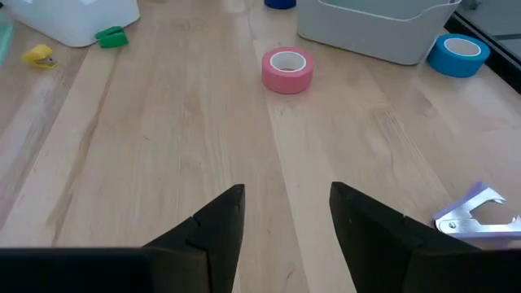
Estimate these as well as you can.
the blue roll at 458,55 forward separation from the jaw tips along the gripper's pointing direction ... 24.3 cm
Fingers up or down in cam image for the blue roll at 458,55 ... up
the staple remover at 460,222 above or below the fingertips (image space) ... below
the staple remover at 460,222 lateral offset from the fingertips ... right: 14.1 cm
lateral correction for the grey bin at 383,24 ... right
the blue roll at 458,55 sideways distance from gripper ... right: 23.0 cm
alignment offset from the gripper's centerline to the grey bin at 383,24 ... right: 13.5 cm, then up: 8.6 cm
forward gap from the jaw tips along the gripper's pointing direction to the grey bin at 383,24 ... 25.2 cm
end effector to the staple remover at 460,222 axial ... 7.1 cm
